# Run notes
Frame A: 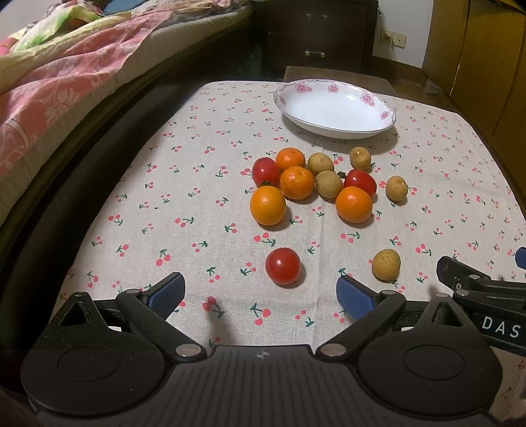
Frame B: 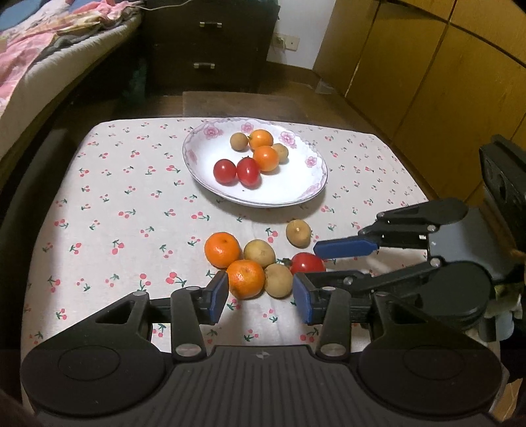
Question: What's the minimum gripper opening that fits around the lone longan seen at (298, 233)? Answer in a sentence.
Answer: In reality, the lone longan seen at (298, 233) is 27 millimetres wide.

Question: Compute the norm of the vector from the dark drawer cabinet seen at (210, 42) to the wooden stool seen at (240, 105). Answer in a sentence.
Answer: The vector from the dark drawer cabinet seen at (210, 42) to the wooden stool seen at (240, 105) has a length of 611 millimetres.

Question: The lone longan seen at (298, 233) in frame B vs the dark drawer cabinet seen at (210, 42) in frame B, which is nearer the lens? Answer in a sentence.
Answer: In the depth comparison of the lone longan seen at (298, 233) in frame B and the dark drawer cabinet seen at (210, 42) in frame B, the closer one is the lone longan.

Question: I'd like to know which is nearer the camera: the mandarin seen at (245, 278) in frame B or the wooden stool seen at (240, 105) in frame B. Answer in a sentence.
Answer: From the camera's viewpoint, the closer of the mandarin seen at (245, 278) in frame B and the wooden stool seen at (240, 105) in frame B is the mandarin.

